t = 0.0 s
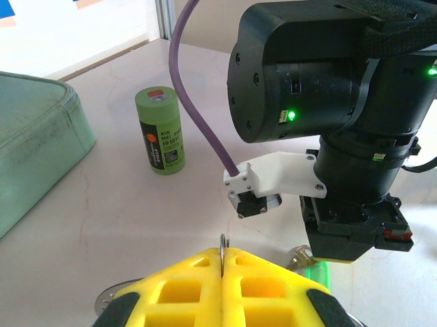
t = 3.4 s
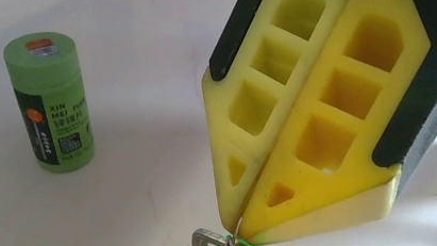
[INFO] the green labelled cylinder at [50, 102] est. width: 1.9 in
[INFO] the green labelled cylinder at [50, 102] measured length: 4.5 in
